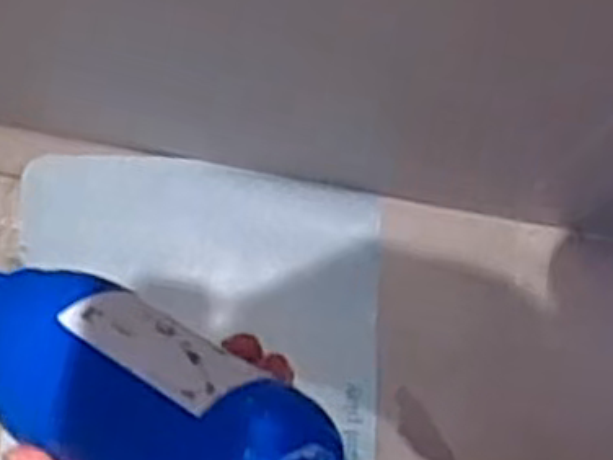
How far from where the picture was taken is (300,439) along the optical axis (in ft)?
1.14

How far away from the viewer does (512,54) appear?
82.6 centimetres

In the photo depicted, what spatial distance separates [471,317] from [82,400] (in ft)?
2.86

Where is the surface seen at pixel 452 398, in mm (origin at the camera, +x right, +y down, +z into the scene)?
(161, 187, 1188)

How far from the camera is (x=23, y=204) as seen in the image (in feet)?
3.90

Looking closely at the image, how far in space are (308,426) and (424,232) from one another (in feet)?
2.81

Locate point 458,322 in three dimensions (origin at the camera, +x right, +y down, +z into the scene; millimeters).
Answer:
(169, 103, 1198)

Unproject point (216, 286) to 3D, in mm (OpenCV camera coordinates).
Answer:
(-101, 63, 1178)

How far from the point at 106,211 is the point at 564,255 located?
1.707ft

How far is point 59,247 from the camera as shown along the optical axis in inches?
46.25

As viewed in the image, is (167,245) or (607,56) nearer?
(607,56)

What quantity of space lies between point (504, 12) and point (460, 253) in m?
0.47

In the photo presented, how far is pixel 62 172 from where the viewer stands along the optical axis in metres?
1.21

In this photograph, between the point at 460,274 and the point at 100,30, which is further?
the point at 460,274

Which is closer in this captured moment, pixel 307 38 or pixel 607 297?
pixel 307 38

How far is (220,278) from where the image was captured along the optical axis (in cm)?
117.8

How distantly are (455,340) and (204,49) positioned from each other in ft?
1.60

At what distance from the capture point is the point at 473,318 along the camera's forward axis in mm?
1202

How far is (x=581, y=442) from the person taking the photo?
118.9cm

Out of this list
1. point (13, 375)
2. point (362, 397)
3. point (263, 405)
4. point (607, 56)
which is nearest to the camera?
point (263, 405)

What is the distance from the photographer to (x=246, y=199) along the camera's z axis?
1.20 metres

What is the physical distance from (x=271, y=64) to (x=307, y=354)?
0.40 metres

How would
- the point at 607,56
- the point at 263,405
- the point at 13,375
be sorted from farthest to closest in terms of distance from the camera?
the point at 607,56 → the point at 13,375 → the point at 263,405
